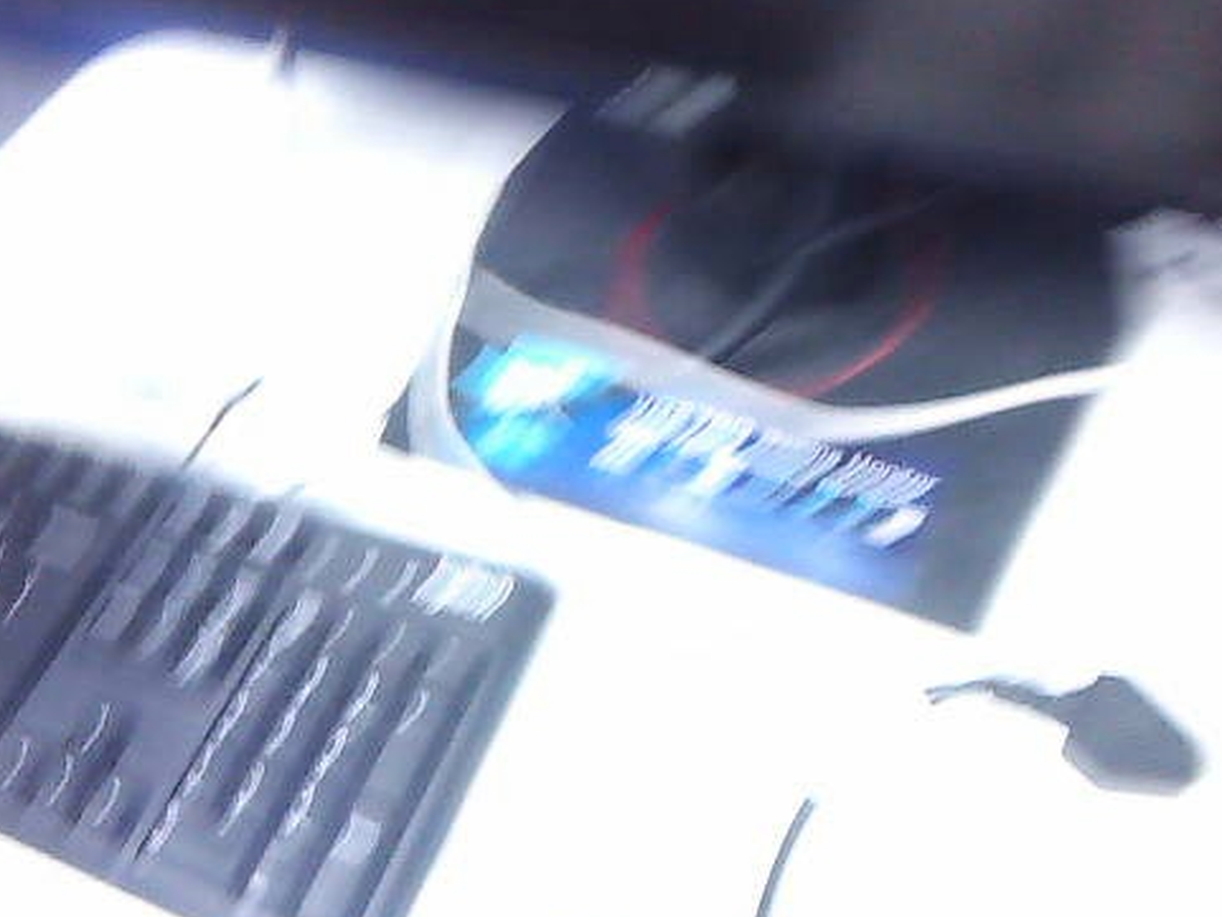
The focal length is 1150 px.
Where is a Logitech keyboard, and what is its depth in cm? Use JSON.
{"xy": [227, 699], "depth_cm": 37.9}
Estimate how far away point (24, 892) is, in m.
0.372
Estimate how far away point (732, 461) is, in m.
0.416
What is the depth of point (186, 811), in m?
0.360
